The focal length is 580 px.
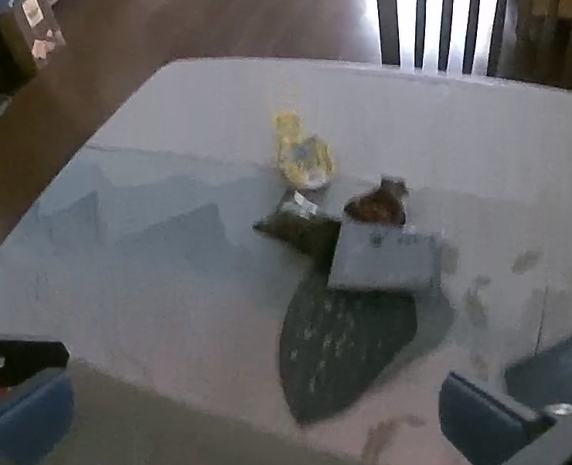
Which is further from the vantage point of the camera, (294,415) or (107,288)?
(107,288)

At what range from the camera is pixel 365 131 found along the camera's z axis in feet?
1.881

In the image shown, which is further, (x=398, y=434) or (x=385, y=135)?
(x=385, y=135)

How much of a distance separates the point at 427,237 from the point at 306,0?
2180mm

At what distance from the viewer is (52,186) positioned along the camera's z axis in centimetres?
58.9

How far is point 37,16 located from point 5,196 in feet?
2.907

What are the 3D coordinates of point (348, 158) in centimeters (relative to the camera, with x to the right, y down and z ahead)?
(6.0, -7.1, 55.0)

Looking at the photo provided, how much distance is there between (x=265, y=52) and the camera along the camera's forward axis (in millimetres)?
2121

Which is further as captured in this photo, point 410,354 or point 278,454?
point 410,354

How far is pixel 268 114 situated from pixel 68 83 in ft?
6.022

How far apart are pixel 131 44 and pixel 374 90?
1956 millimetres

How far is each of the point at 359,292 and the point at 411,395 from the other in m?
0.097

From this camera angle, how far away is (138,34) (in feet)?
7.719

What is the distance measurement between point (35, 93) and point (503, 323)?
2.193m

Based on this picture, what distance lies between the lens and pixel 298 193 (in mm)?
498

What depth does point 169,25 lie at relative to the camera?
7.758ft

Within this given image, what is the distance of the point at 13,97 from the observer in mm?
2156

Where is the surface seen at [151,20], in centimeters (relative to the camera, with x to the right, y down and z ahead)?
(-60.0, -95.7, 242.1)

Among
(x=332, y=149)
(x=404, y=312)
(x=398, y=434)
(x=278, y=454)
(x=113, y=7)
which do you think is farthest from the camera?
(x=113, y=7)

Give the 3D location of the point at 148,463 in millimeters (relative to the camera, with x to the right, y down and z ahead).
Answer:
(-95, 161, 371)

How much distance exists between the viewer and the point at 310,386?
0.404 metres

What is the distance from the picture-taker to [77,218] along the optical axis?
550 mm

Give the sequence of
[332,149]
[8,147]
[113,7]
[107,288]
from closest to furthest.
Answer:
[107,288] < [332,149] < [8,147] < [113,7]
